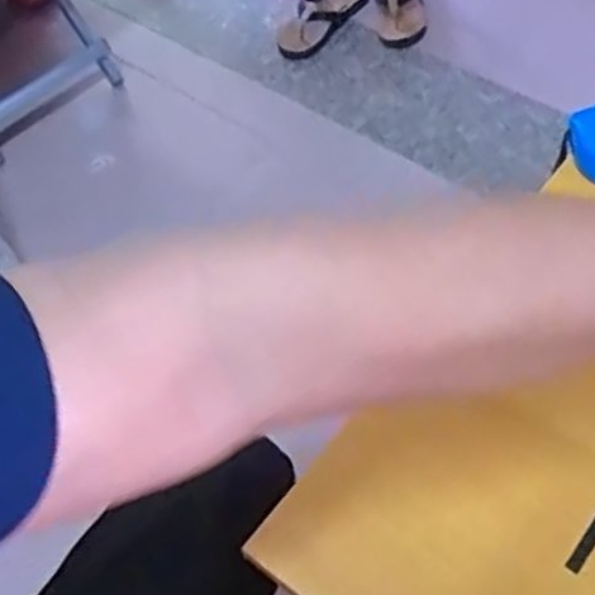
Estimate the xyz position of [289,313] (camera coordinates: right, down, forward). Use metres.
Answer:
(-0.002, 0.005, 0.271)

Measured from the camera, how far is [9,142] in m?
1.55

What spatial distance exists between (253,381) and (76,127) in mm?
1421

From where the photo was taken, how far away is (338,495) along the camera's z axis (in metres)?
0.51

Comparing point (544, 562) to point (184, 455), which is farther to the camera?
point (544, 562)

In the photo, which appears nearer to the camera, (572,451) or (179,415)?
(179,415)

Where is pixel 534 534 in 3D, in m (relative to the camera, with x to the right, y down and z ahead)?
(0.134, 0.133, 0.486)

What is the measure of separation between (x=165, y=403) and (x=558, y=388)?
0.33 metres

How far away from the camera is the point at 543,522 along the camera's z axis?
0.49m

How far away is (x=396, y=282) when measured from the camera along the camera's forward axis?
27.8cm

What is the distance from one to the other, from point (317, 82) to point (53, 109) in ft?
1.56

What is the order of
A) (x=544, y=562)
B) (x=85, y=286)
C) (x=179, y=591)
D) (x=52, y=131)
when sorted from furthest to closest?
1. (x=52, y=131)
2. (x=179, y=591)
3. (x=544, y=562)
4. (x=85, y=286)

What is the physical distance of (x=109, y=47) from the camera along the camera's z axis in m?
1.57

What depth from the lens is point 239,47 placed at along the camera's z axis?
1.62 m

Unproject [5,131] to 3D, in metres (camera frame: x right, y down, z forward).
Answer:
(-0.505, -0.293, 1.529)

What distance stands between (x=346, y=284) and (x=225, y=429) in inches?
2.38

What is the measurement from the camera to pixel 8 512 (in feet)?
0.81

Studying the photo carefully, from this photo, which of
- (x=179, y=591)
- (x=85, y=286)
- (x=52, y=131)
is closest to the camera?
(x=85, y=286)

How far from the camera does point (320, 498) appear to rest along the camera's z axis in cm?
51.3

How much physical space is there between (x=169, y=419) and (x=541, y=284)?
0.13 meters

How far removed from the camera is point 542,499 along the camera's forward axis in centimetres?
49.4

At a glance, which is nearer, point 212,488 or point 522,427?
point 522,427

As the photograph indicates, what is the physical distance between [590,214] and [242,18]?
4.919 feet
